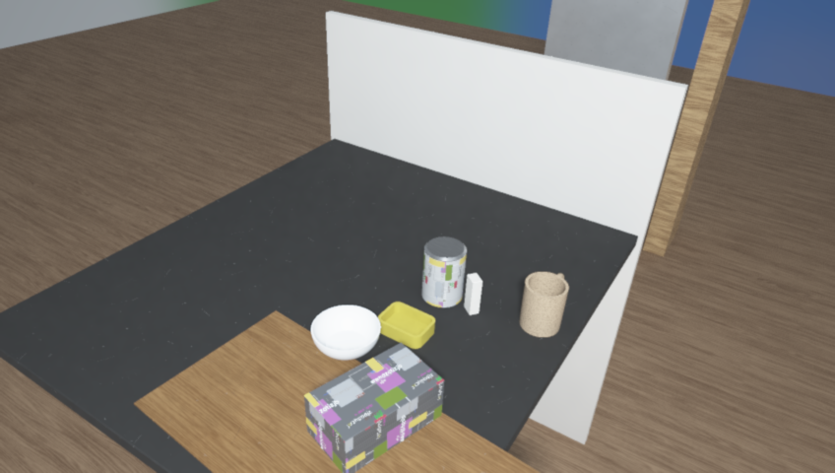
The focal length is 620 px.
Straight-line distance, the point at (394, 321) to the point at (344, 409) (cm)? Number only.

27.5

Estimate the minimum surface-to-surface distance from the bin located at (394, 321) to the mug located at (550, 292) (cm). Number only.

15.2

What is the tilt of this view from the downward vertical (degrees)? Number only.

57

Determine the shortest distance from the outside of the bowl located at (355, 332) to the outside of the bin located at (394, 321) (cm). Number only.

1.5

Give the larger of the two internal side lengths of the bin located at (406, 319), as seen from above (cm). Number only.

7.7

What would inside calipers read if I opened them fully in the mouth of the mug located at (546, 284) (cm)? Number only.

6.3

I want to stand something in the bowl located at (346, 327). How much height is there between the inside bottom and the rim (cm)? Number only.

3.6

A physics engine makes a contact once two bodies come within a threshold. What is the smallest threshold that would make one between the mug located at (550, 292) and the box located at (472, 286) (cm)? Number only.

7.2

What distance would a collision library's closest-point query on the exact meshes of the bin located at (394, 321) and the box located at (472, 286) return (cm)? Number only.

7.6

